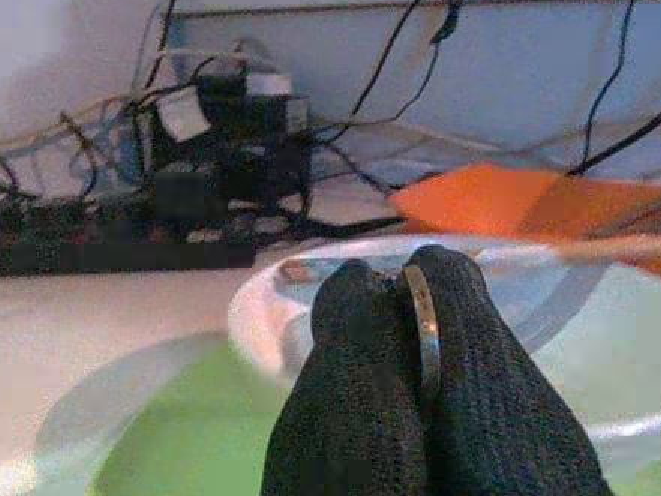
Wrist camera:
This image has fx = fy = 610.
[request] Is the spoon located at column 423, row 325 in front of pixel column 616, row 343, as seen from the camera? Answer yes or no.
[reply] Yes.
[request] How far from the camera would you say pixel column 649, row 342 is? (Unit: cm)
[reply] Approximately 20.7 cm.
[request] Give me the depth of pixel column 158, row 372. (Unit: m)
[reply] Approximately 0.312 m.
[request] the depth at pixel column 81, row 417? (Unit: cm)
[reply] Approximately 27.8 cm.
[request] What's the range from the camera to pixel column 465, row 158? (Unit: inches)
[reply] Approximately 23.7 in.
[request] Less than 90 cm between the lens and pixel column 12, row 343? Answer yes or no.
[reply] Yes.
